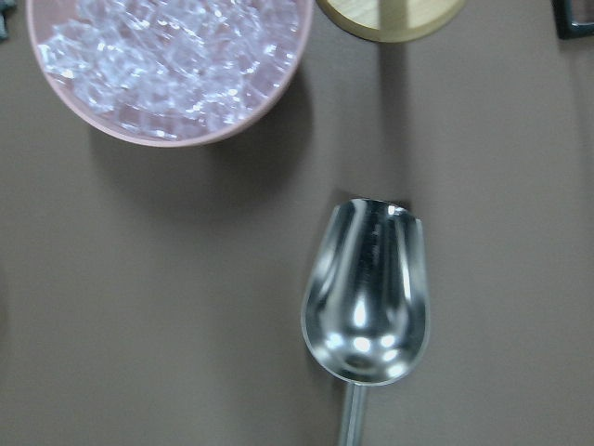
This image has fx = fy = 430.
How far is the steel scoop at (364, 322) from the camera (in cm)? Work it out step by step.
Actual size ≈ 9.9 cm
Edges: (302, 322), (429, 322)
Size in the image = 429 - 302 = 127 px
Depth = focal length * actual size / size in the image = 430 * 9.9 / 127 = 33.5 cm
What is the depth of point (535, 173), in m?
0.356
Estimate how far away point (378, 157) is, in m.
0.363
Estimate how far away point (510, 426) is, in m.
0.359
